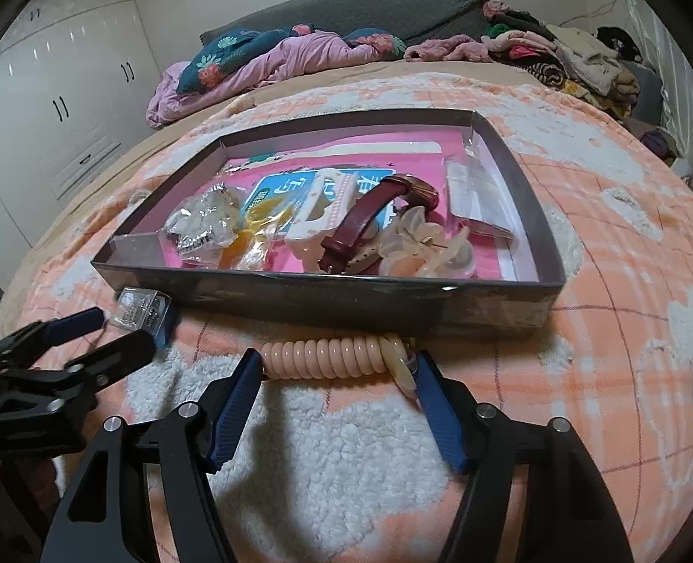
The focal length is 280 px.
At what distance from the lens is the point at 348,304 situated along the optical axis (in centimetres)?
11.0

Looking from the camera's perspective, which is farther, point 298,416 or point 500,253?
point 500,253

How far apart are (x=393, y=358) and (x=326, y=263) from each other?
0.176ft

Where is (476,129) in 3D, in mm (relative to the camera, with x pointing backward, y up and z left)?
(-216, 144, -125)

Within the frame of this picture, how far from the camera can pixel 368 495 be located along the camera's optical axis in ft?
0.275

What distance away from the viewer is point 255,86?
1.151m

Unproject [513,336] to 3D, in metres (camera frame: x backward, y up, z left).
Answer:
(-0.107, -0.024, -0.075)

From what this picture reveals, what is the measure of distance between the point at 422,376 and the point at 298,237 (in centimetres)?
8.7

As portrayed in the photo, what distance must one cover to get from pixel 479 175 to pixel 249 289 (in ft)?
0.543

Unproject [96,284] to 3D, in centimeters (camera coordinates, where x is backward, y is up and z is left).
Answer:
(-19.7, -0.3, 25.1)

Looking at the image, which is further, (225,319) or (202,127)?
(202,127)

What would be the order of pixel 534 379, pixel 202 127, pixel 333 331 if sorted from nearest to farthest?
1. pixel 534 379
2. pixel 333 331
3. pixel 202 127

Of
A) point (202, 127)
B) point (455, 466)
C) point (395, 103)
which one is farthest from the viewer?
point (202, 127)

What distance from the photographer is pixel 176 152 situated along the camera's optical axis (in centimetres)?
47.3

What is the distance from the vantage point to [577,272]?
0.118 metres

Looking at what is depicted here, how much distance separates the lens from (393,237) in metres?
0.123

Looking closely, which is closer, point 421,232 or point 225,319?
point 421,232

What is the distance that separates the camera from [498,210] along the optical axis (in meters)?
0.147

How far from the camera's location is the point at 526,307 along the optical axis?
0.296ft

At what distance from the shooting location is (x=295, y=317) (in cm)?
12.9

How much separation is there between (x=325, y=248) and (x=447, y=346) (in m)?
0.071

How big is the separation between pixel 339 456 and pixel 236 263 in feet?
0.375

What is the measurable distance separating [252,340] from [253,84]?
1520 mm
